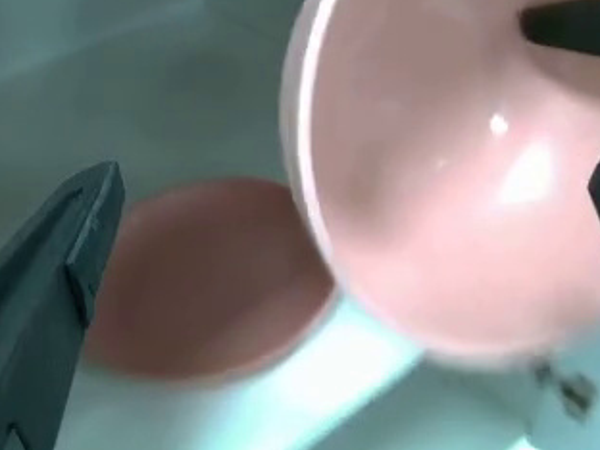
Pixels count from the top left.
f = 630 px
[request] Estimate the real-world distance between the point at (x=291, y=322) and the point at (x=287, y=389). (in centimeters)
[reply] 3.9
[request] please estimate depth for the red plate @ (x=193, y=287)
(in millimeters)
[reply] 388
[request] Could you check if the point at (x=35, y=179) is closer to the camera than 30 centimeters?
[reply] No
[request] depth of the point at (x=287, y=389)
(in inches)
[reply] 14.0
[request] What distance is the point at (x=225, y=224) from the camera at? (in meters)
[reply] 0.417
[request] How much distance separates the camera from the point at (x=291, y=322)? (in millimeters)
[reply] 371
